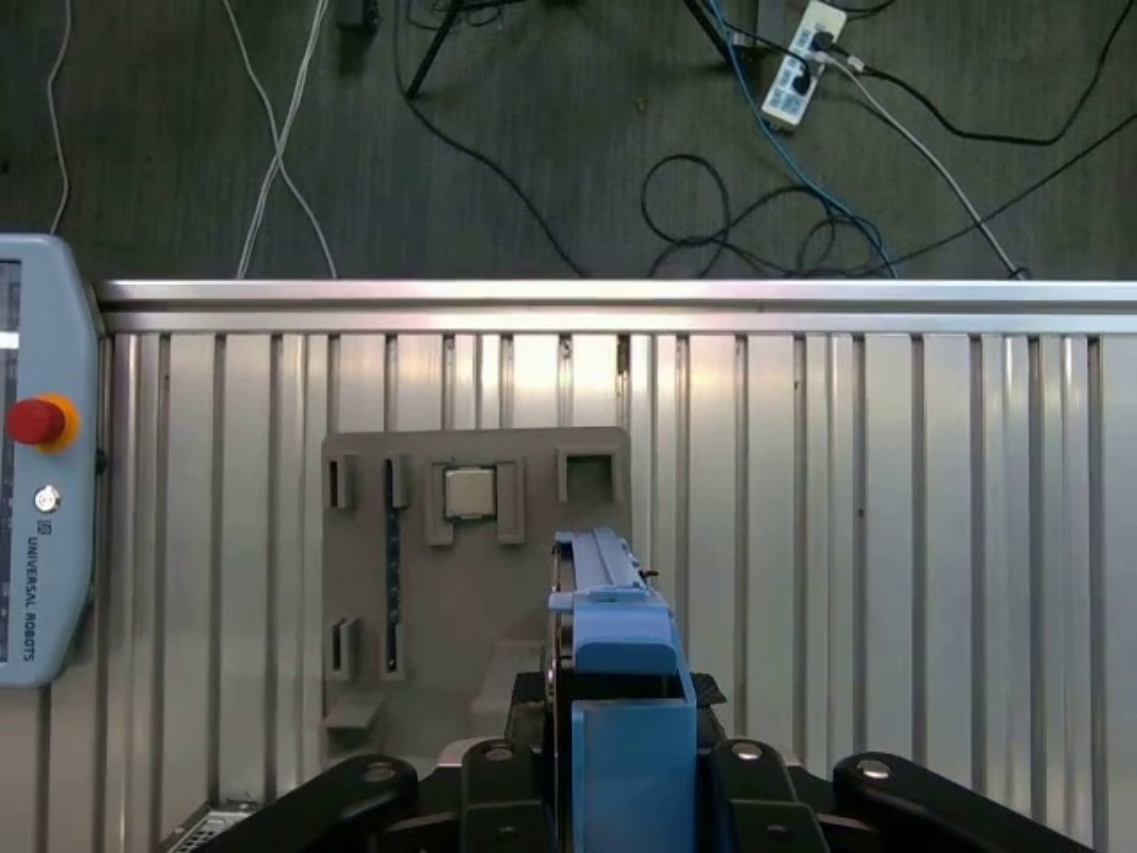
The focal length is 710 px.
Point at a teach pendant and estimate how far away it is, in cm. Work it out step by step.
Location: (36, 482)
Opposite edges: (54, 239), (54, 679)
Size in pixels = 679 − 239 = 440 px
True size ≈ 28.9 cm
Distance = focal length × true size ÷ size in pixels = 710 × 28.9 ÷ 440 = 46.6 cm
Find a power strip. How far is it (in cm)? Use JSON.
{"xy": [803, 43], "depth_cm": 129.8}
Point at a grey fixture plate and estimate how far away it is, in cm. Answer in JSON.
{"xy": [411, 589], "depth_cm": 47.2}
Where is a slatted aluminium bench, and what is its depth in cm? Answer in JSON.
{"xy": [889, 535], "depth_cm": 47.7}
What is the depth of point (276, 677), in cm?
48.4
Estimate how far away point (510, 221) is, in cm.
133.9
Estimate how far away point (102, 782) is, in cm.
48.4
